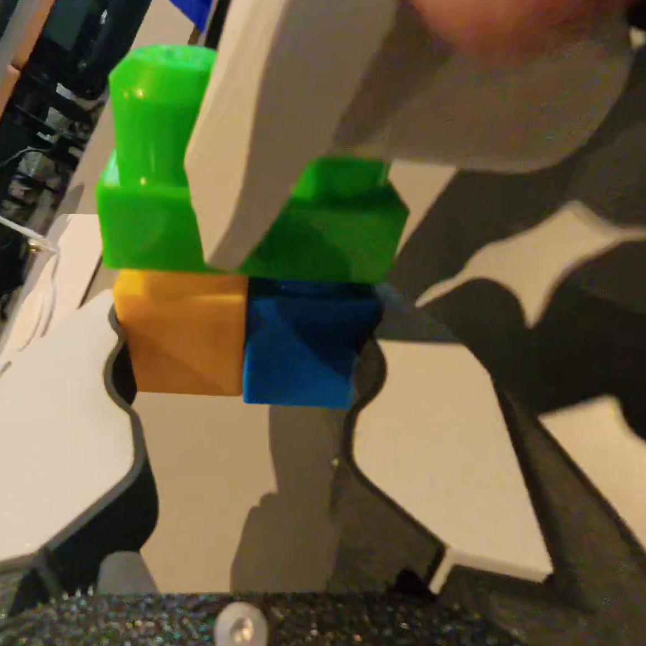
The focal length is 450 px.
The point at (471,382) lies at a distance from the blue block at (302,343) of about 38 mm.
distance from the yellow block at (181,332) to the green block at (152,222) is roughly 30 mm
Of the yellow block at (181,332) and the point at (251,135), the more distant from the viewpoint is the yellow block at (181,332).
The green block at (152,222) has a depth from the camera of 83 mm.
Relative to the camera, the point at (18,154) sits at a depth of 1276 mm.
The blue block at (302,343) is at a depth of 111 mm.
